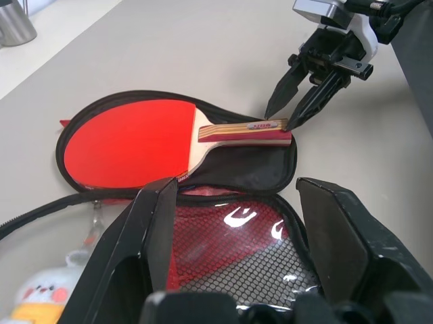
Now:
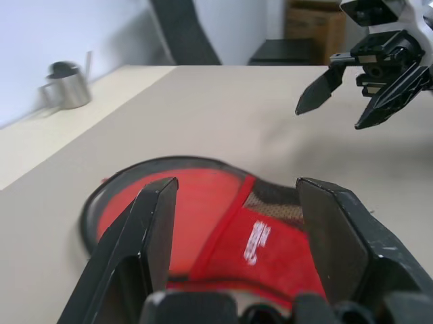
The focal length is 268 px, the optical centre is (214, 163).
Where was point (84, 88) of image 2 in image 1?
[26, 21]
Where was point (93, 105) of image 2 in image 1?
[39, 42]
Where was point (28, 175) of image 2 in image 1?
out of view
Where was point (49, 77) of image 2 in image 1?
out of view
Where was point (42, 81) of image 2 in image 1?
out of view
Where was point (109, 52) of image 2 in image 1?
out of view
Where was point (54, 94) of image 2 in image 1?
out of view
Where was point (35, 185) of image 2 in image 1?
out of view
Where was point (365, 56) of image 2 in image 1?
moved
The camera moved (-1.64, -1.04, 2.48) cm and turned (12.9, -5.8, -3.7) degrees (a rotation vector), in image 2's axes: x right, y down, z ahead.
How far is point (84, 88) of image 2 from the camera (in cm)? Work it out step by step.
Match in image 1: (26, 21)
Lens distortion: small
With the camera's turn undone = (26, 21) rotated by (-12.9, 5.8, 3.7) degrees = (84, 88)
Parallax in x = 84 - 84 = 0 px, too small to triangulate
Depth by eye ≈ 59.9 cm
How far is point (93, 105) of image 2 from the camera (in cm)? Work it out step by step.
Match in image 1: (39, 42)
Lens distortion: small
With the camera's turn undone = (39, 42) rotated by (-12.9, 5.8, 3.7) degrees = (91, 105)
Parallax in x = 91 - 93 = -2 px, too small to triangulate
Depth by eye ≈ 58.8 cm
